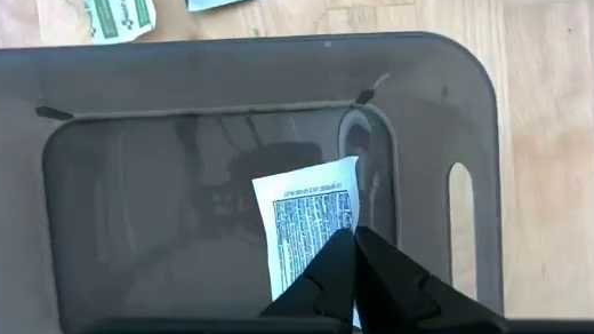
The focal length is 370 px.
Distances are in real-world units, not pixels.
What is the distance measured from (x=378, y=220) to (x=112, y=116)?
0.144 metres

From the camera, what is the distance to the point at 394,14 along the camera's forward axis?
18.9 cm

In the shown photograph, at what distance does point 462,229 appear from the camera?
19.1cm

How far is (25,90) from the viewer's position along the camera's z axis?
188 millimetres

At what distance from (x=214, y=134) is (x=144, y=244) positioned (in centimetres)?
6.6

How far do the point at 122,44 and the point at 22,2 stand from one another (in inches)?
1.99

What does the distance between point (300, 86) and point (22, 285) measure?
0.173m

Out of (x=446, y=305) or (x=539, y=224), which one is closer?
(x=446, y=305)

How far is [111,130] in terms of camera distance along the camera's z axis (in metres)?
0.189

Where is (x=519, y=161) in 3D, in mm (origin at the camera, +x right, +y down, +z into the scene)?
(118, -3, 191)

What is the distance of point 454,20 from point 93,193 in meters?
0.204

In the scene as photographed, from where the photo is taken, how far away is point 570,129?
0.190 meters

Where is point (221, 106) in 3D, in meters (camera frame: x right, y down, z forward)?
(-0.038, -0.030, 0.189)

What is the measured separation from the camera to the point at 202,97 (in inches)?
7.44

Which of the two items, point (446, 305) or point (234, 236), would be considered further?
point (234, 236)

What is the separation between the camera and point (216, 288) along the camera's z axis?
0.191 m

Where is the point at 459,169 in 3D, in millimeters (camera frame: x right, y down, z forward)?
(86, 2, 191)

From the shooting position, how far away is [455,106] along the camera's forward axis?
0.190 metres

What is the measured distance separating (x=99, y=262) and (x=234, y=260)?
0.223ft

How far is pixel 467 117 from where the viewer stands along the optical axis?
19.0 centimetres
